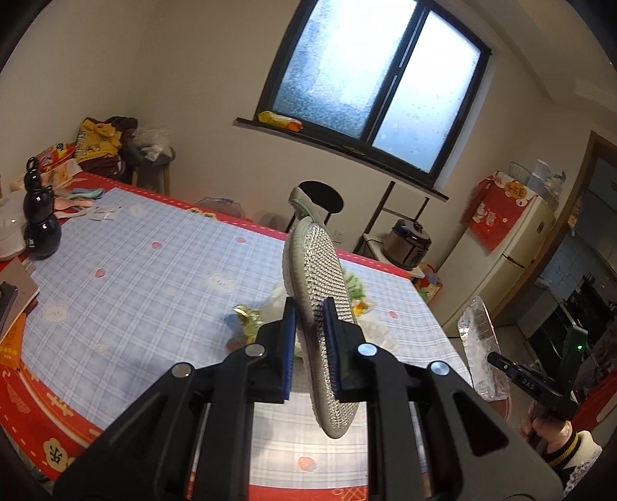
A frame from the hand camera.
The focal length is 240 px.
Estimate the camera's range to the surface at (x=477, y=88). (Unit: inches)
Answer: It's about 47.2 in away.
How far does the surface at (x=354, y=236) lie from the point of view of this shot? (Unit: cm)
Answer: It's 174.0 cm away.
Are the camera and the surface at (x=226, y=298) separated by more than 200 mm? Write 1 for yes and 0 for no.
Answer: 1
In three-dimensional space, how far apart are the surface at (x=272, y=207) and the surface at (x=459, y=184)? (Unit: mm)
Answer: Around 1446 mm.
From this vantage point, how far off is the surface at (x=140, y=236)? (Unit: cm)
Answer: The surface at (x=140, y=236) sits about 48.1 cm away.
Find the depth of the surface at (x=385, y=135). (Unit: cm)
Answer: Roughly 145.3 cm from the viewpoint.
